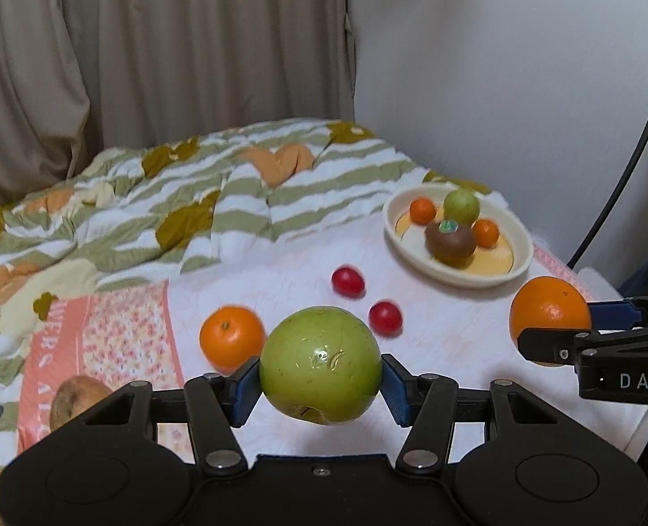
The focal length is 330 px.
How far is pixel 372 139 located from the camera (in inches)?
43.54

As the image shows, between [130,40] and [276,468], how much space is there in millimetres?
1427

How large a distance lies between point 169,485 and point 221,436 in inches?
0.87

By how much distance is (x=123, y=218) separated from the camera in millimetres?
747

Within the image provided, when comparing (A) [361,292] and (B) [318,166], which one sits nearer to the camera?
(A) [361,292]

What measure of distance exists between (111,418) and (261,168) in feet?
2.84

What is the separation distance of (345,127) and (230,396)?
4.027 ft

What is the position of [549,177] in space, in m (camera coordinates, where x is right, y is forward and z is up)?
(0.607, 0.737, 0.244)

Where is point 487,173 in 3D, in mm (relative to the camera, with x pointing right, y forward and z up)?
(510, 935, 286)

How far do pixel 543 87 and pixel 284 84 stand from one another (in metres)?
1.10

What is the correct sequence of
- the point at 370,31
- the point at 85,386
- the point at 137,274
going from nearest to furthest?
the point at 85,386 < the point at 137,274 < the point at 370,31

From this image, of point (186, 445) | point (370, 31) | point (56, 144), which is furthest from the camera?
point (370, 31)

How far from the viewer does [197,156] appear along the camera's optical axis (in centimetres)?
103.9

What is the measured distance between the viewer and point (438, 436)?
0.223ft

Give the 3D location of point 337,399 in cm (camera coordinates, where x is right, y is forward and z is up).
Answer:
(0.5, 11.8, -5.1)

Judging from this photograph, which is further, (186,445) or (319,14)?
(319,14)

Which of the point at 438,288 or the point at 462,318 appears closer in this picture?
the point at 462,318

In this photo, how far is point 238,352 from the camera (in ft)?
0.85

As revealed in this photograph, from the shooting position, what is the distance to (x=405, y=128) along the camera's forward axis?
3.907 ft

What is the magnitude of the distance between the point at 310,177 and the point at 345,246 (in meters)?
0.57

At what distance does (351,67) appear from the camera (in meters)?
1.29

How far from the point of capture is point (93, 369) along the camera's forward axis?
268 millimetres

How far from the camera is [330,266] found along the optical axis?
15.02 inches
